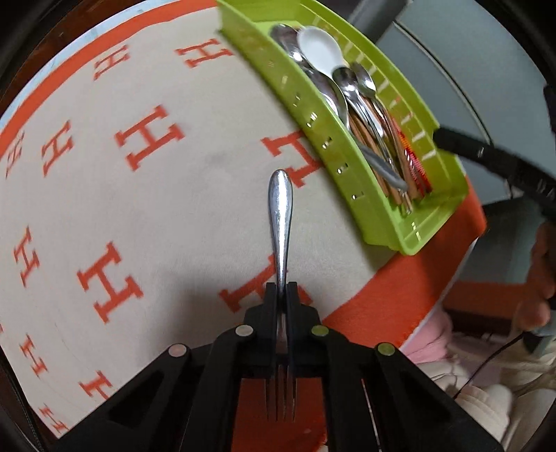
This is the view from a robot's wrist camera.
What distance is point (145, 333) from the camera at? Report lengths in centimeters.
Roughly 11.8 cm.

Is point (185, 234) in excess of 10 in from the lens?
No.

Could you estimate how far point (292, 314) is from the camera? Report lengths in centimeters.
It's roughly 9.3 cm from the lens.

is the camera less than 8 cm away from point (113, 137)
No.

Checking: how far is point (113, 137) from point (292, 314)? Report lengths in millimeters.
It's about 186 mm.

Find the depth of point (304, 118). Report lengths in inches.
5.6 in.

